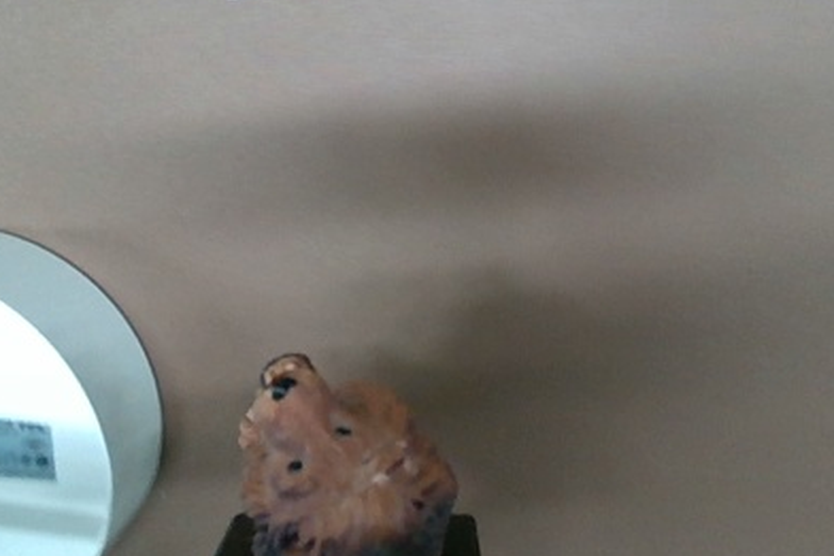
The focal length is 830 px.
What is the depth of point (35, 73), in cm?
23.1
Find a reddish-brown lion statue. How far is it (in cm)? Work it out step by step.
Location: (343, 482)
Edges: (254, 553), (441, 553)
Span in the image = 441 − 254 = 187 px
Physical span ≈ 3.1 cm
Depth = focal length × physical span ÷ span in the image = 830 × 3.1 ÷ 187 = 13.8 cm
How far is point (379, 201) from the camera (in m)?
0.233
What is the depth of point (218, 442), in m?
0.257
